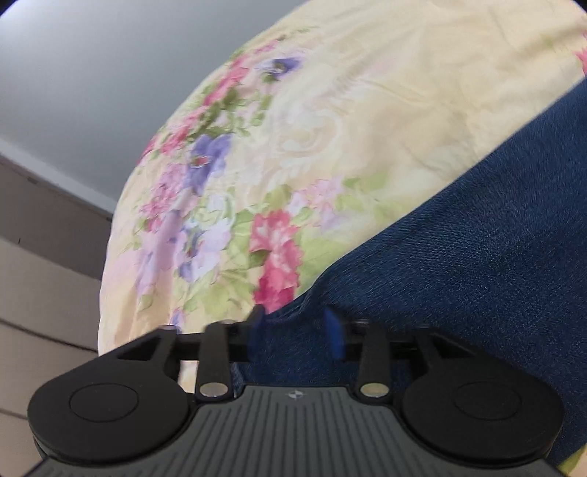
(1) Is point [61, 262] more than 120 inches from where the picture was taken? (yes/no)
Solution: No.
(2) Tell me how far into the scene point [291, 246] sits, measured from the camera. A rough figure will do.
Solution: About 8 inches.
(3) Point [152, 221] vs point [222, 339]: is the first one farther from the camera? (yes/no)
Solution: Yes.
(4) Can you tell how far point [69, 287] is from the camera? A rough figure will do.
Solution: 45 inches.
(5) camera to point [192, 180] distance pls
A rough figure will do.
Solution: It's about 14 inches away.
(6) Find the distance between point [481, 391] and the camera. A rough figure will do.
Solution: Roughly 2 inches from the viewpoint.
